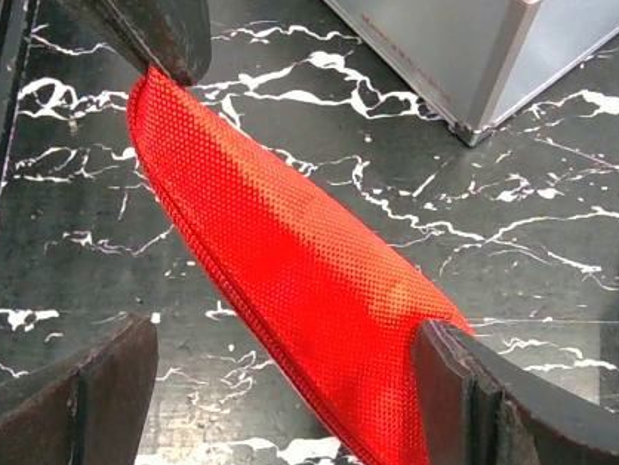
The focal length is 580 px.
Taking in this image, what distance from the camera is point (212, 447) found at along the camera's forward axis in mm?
275

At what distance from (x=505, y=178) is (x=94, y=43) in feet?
0.843

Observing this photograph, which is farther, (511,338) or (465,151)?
(465,151)

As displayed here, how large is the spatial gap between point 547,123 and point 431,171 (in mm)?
72

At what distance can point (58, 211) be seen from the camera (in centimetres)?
32.4

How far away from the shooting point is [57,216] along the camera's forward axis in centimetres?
32.3

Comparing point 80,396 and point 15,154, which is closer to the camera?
point 80,396

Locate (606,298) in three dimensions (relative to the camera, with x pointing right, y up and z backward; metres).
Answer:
(0.150, -0.033, -0.290)

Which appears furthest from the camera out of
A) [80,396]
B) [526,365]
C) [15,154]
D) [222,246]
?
[15,154]

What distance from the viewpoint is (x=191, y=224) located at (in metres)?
0.139

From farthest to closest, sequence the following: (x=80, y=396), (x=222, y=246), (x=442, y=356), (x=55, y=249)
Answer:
(x=55, y=249), (x=222, y=246), (x=442, y=356), (x=80, y=396)

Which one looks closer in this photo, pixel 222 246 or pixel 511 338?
pixel 222 246

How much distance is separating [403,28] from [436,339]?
222mm

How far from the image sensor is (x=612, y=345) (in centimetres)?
28.1

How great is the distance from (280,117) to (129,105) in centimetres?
20.9

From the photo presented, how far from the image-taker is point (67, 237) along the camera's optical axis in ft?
1.044

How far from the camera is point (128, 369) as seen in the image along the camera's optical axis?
0.401 feet

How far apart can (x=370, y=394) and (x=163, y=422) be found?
0.166m

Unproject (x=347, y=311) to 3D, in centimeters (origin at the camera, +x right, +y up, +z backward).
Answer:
(0.9, -2.0, -14.3)

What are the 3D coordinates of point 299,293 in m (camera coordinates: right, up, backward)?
(-0.002, -0.015, -0.142)

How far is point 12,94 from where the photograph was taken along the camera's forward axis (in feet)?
1.162

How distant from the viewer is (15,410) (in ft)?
0.273

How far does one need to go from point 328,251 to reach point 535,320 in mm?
188
